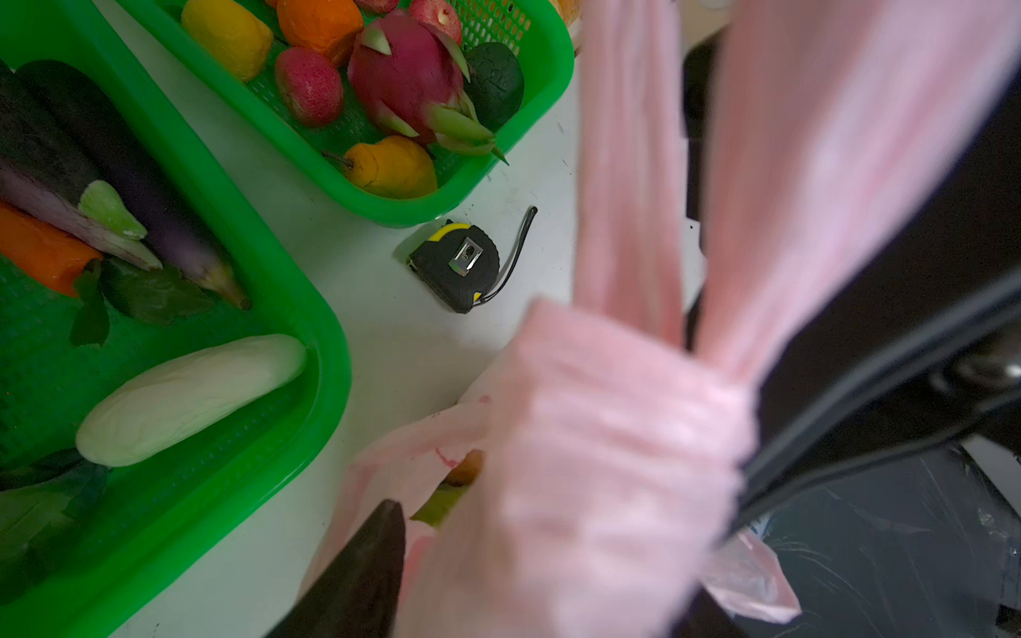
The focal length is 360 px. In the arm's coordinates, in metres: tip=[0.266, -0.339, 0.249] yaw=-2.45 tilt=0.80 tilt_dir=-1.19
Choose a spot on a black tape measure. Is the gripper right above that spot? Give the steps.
Black tape measure: pixel (455, 262)
Spot straight below the gripper: (426, 462)
Gap right in the image ≈ 0.013 m
Gap up in the image ≈ 0.159 m
Image right, in the arm's axes = (cos(yaw), sin(yaw)) = (cos(-2.45), sin(-2.45)) = (-0.770, -0.638)
Image up, in the arm's axes = (-sin(yaw), cos(yaw)) = (0.638, -0.770)
Move = gap right × image right + gap up × image up = 0.013 × (-0.770, -0.638) + 0.159 × (0.638, -0.770) = (0.091, -0.131) m
Target = tip + move = (0.266, -0.339) + (0.091, -0.131) = (0.357, -0.470) m
Length of the move = √(0.091² + (-0.131)²) = 0.160 m
Lined up (within 0.02 m)? 0.160 ≥ 0.02, so no
